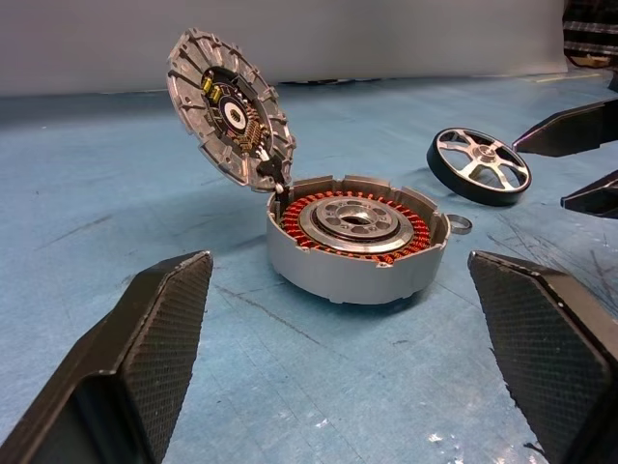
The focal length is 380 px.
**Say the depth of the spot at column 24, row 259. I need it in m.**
0.201m

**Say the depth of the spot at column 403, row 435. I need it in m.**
0.132m

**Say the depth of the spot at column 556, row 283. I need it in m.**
0.076m

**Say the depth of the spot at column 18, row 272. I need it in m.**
0.192m

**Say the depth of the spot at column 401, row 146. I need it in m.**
0.394m

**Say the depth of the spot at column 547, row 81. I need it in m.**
0.826m

